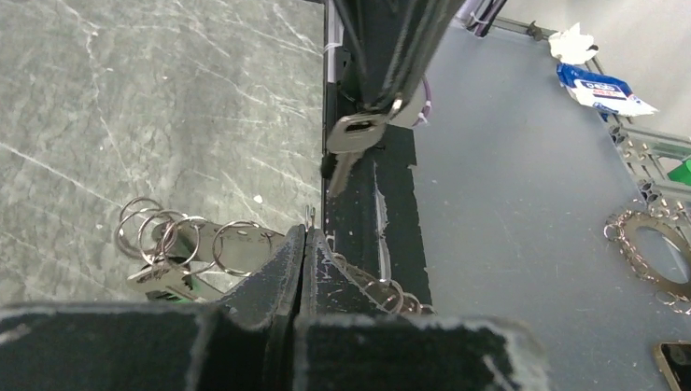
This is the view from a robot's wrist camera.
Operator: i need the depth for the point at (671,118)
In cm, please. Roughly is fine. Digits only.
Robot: 108
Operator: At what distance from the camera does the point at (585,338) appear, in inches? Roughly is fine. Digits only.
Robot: 18
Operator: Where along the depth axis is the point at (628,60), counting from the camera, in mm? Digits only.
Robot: 946
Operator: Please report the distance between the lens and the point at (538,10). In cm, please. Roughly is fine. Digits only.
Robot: 85
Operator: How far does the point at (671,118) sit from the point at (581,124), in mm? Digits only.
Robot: 589
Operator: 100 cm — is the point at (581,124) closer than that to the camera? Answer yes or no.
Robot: Yes.
